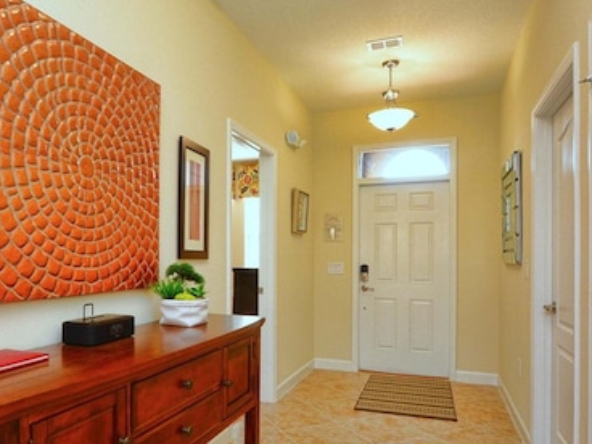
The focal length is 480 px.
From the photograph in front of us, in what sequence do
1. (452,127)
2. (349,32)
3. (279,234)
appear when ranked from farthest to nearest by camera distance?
(452,127)
(279,234)
(349,32)

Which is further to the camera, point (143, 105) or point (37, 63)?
point (143, 105)

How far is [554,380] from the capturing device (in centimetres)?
279

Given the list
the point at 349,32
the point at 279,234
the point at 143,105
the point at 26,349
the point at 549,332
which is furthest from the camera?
the point at 279,234

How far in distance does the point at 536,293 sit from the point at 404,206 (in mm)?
2275

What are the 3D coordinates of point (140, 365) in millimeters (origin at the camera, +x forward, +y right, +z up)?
(1355, -462, -427)

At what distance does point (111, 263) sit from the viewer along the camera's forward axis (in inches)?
73.6

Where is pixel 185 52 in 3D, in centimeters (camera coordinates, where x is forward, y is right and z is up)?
(261, -61, 91)

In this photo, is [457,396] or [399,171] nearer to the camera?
[457,396]

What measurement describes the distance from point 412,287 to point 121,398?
4.05 meters

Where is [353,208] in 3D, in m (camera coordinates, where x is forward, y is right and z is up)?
(5.11, 0.57, 0.13)

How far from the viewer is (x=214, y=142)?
291 centimetres

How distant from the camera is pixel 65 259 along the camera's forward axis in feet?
5.29

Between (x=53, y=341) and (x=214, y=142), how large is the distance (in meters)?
1.63

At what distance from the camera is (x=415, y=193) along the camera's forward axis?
16.6ft

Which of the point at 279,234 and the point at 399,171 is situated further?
the point at 399,171

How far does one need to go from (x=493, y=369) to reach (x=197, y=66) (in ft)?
12.6

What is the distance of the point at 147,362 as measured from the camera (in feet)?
4.55

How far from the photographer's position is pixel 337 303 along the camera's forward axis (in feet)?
16.7

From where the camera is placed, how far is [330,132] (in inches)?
206

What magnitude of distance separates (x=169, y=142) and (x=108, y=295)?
870 millimetres

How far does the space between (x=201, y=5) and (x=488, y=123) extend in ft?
10.2

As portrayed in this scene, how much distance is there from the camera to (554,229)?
2831 millimetres
